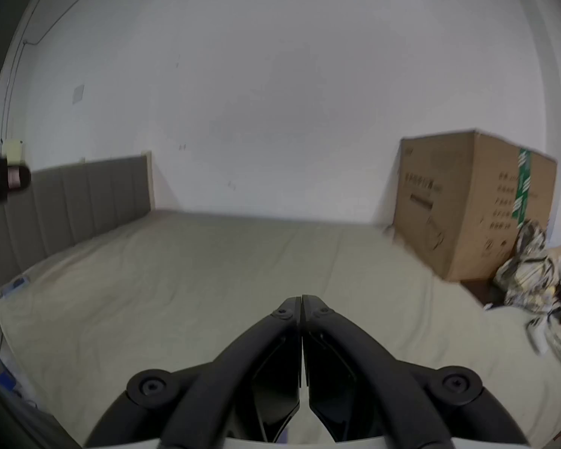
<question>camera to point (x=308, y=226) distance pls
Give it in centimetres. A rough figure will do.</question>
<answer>107 centimetres</answer>
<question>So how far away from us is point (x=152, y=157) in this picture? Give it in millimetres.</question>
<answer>1217 millimetres</answer>
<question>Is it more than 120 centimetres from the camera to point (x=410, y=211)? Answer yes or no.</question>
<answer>no</answer>
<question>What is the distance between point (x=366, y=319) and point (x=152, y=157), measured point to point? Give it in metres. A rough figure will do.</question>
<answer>1.46 metres</answer>
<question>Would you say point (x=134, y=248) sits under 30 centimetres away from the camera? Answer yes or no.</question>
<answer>no</answer>
